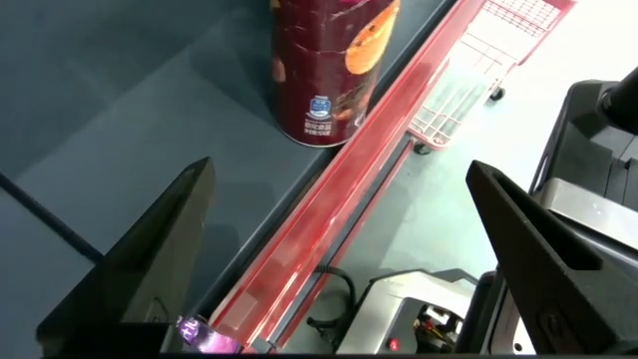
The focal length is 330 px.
depth from camera for the spot at (452, 195)
[A] 129.2 centimeters
[B] 552.3 centimeters
[C] 267.1 centimeters

A

So how far away from us is the standing can located at (323, 69) in this picture?
[A] 7.3 centimeters
[B] 24.6 centimeters
[C] 11.0 centimeters
[D] 16.5 centimeters

D

Of the two, the spot at (253, 56) and the spot at (64, 229), which is closest to the camera?
[A] the spot at (253, 56)
[B] the spot at (64, 229)

B

Report the depth value at the spot at (423, 177).
[A] 131.0 centimeters
[B] 85.4 centimeters
[C] 55.7 centimeters

A

I'm wondering how far the spot at (253, 56) is from the standing can located at (323, 69).
[A] 5.7 centimeters
[B] 11.7 centimeters

B

depth of the spot at (96, 190)
[A] 10.3 centimeters
[B] 2.7 centimeters
[C] 20.0 centimeters
[D] 5.3 centimeters

C

